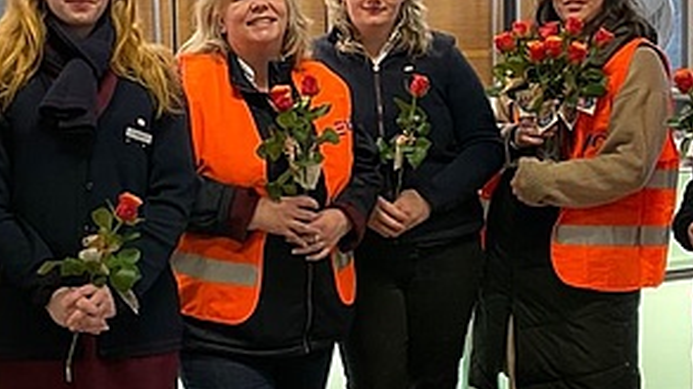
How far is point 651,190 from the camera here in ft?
11.7

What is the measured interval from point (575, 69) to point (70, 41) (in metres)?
1.16

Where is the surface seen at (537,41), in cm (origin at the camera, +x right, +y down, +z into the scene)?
(43, -34, 343)

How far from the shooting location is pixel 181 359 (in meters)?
3.27

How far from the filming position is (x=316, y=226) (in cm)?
325

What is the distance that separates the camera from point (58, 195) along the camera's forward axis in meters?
2.92

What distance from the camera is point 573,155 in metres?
3.56

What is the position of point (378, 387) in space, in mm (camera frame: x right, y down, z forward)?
(75, 451, 3538)

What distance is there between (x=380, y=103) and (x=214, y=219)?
1.89 feet

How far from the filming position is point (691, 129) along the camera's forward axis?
3174 mm

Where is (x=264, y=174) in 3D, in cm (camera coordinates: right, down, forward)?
(-17, -4, 326)

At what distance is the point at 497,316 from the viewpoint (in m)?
3.67

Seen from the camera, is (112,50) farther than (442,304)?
No

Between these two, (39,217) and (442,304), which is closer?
(39,217)

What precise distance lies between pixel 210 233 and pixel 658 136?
104 centimetres

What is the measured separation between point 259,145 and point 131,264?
0.52 m

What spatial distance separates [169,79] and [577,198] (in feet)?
3.19

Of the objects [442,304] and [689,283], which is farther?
[689,283]

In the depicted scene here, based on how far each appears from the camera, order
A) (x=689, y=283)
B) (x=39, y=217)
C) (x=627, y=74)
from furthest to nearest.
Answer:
1. (x=689, y=283)
2. (x=627, y=74)
3. (x=39, y=217)

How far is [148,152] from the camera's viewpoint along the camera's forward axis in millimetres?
3015

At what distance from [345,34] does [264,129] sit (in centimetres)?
42

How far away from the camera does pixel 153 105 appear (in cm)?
302

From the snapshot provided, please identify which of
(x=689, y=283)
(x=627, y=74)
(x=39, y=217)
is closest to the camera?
(x=39, y=217)
